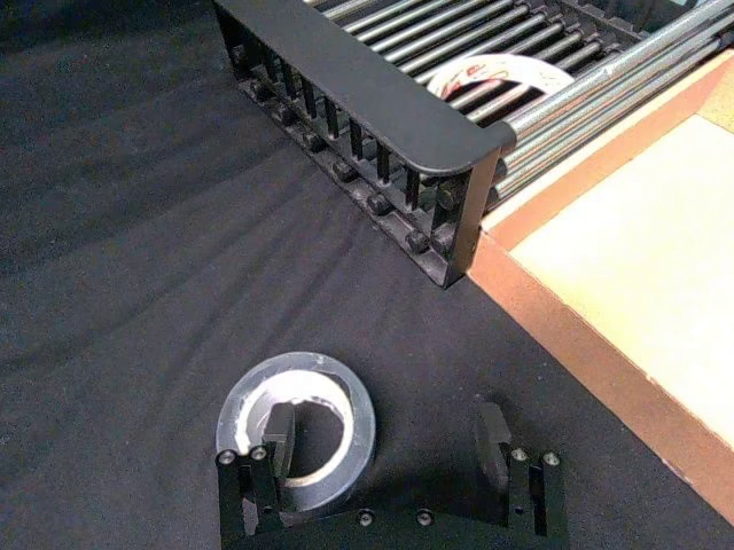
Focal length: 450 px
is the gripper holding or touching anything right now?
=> not gripping anything; left finger is over the tape roll's hole, can't tell if it touches
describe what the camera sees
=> An open black gripper is over a dark cloth with one finger at a grey tape roll, and behind it are a black rack with metal rods, a white ring-shaped roll and a shallow brown-edged box.
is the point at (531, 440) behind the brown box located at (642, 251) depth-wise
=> nope
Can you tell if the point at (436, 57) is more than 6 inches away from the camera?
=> yep
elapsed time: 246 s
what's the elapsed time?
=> 246 s
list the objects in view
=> tape rolls, black rack with metal rods, shallow box, black cloth, gripper
